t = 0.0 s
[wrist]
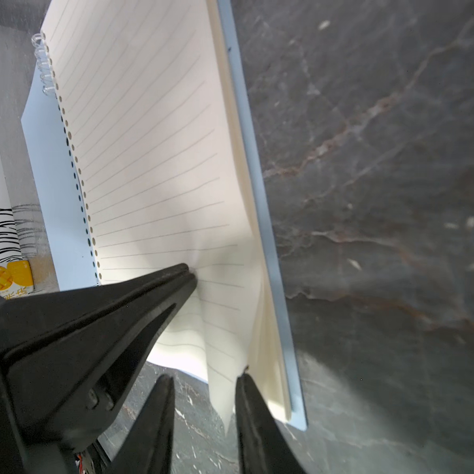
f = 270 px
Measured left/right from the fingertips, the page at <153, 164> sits 2.9cm to the left.
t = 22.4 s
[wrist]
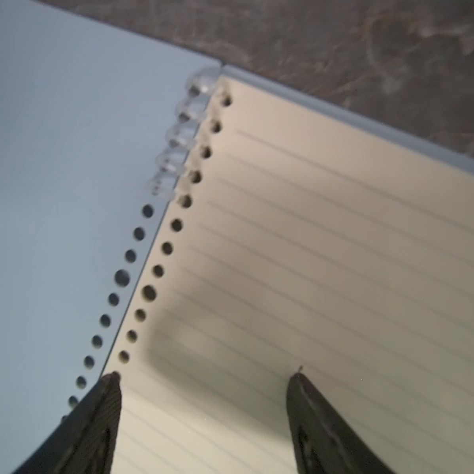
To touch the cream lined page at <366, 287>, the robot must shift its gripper 5.7cm to the right, 3.0cm up and 1.5cm forward.
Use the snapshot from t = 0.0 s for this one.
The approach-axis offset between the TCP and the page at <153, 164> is 8.1cm.
